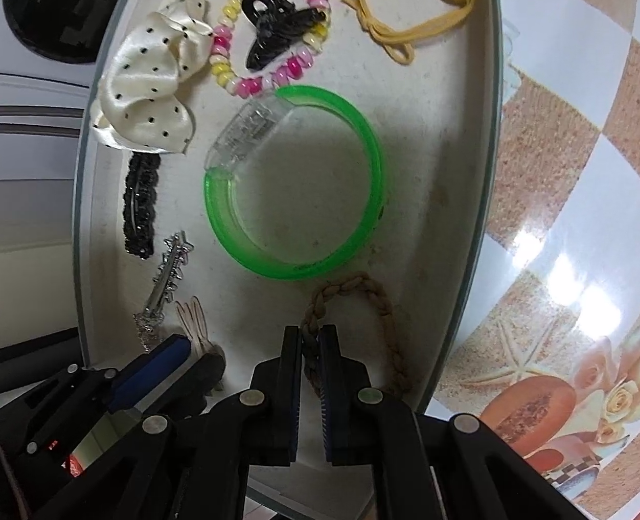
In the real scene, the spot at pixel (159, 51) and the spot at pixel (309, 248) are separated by 4.1 inches, point to point.
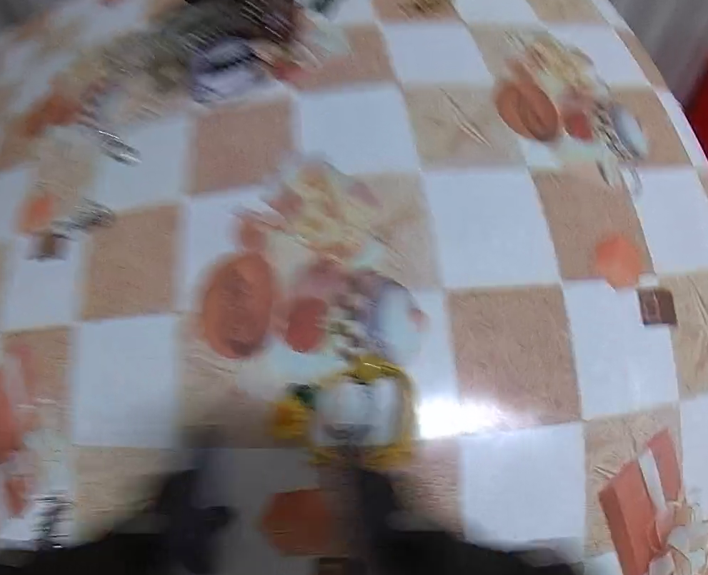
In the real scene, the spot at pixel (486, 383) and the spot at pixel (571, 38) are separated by 10.3 inches, point to point.
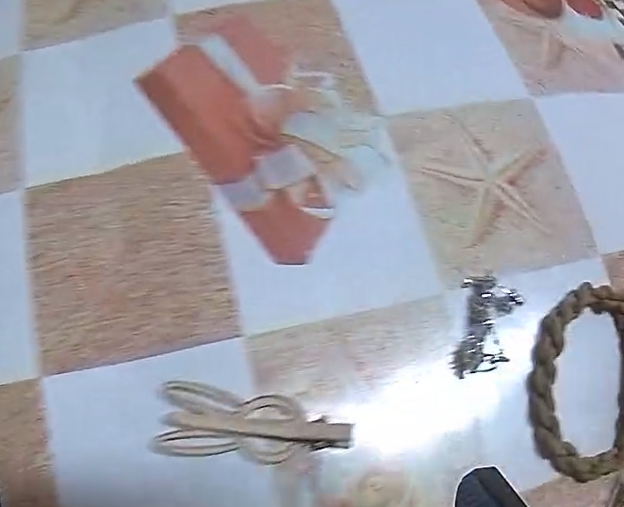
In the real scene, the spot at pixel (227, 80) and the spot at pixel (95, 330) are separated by 3.9 inches, point to point.
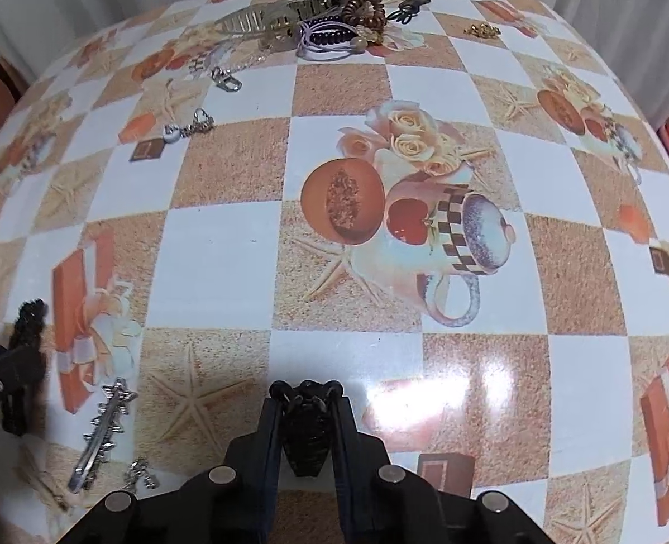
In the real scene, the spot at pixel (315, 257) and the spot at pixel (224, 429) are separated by 3.3 inches, point to point.
